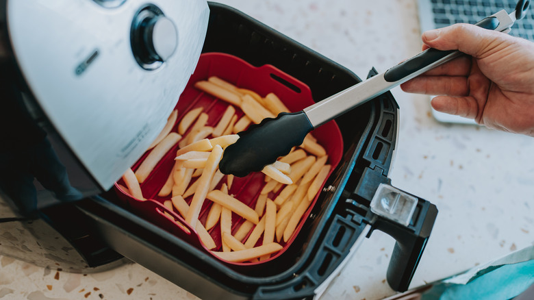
What's the distance from my viewpoint to the red silicone basket insert @ [215, 110]?
[A] 42.5 inches
[B] 24.4 inches
Answer: [B] 24.4 inches
How much larger is the depth of the raw french fry @ [203, 185] than that of the air fryer control knob @ [153, 38]?
[A] 4.4 inches
[B] 9.6 inches
Answer: [A] 4.4 inches
please estimate depth for the black silicone tong tip @ [265, 143]
[A] 41.0 inches
[B] 19.8 inches
Answer: [B] 19.8 inches
How far away does the spot at pixel [265, 6] sit from the point where this was shot?
[A] 28.7 inches
[B] 14.6 inches
[C] 3.8 inches
[D] 7.5 inches
Answer: [A] 28.7 inches
